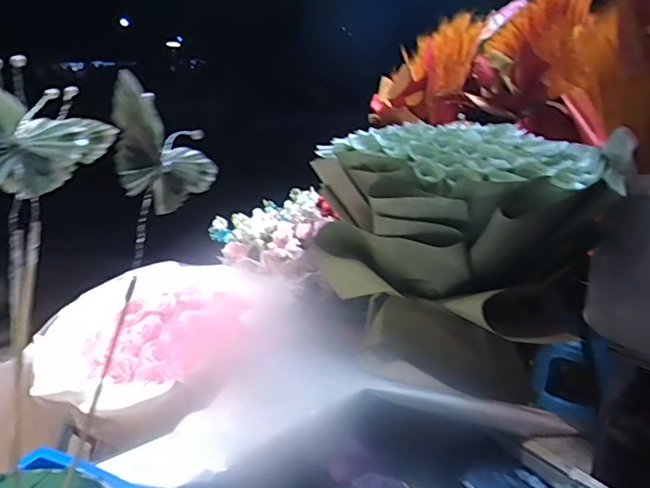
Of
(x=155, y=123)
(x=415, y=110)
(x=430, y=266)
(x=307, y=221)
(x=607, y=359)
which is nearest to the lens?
(x=155, y=123)

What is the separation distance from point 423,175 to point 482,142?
13.9 cm

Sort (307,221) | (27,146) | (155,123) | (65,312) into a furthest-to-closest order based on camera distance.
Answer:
1. (307,221)
2. (65,312)
3. (155,123)
4. (27,146)

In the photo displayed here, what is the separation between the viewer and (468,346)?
851 mm

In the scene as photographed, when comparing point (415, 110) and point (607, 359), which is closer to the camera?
point (607, 359)

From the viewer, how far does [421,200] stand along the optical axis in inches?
26.66

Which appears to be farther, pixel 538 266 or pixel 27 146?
pixel 538 266

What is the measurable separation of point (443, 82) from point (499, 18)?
0.996 ft

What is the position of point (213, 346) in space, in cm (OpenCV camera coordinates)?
(-19.6, 18.1, 92.0)

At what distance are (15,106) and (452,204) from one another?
0.495m

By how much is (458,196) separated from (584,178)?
21.4 cm

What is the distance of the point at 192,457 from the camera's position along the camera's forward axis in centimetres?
67.1

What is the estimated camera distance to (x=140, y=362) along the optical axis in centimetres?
88.9

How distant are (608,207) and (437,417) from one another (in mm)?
385

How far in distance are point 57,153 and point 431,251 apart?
498 millimetres

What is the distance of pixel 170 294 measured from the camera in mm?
1098

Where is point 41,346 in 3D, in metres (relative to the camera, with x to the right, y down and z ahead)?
(-0.506, 0.182, 0.935)

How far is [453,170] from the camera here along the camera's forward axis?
27.52 inches

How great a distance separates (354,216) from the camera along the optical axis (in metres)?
0.854

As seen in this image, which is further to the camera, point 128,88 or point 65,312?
point 65,312

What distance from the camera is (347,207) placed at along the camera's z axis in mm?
857

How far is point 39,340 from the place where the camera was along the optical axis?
0.942 meters

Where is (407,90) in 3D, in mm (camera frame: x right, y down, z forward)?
(286, -531, 1794)
